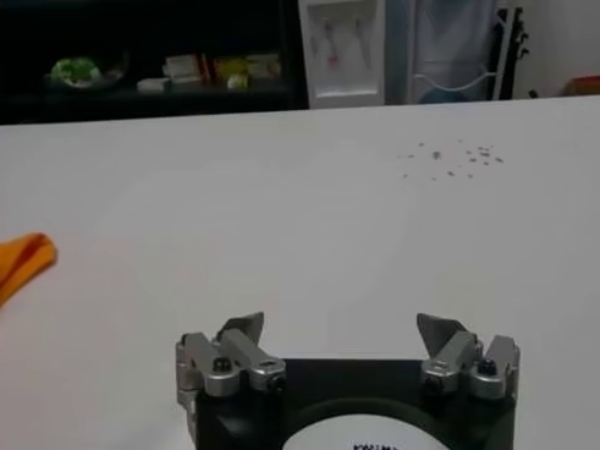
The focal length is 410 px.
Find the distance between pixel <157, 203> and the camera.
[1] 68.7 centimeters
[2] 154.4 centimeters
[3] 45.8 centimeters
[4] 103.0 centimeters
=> 3
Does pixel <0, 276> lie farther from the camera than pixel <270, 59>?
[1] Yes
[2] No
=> 2
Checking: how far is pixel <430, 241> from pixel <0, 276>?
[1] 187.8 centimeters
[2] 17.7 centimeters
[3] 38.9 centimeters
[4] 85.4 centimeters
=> 3
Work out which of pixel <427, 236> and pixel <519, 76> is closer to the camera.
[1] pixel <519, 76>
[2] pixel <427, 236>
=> 2
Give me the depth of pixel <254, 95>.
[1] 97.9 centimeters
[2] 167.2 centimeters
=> 2
